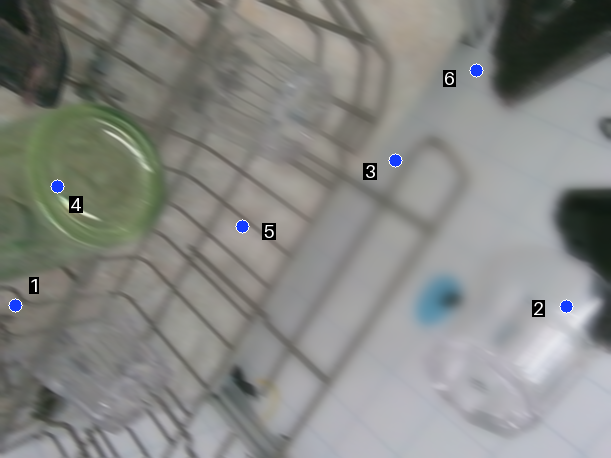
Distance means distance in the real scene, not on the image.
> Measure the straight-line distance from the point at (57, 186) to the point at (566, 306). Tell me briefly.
Straight line: 0.258 metres.
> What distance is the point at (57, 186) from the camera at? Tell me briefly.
Approximately 0.169 metres.
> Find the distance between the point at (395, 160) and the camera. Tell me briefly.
About 0.738 metres from the camera.
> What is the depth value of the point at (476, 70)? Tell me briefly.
Estimated at 0.704 metres.
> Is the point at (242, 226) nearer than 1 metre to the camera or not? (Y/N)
Y
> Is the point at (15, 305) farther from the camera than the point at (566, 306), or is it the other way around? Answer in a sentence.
My answer is the point at (15, 305).
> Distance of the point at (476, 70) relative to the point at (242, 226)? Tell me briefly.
Approximately 0.456 metres.
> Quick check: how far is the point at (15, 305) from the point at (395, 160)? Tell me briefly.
Looks like 0.579 metres.
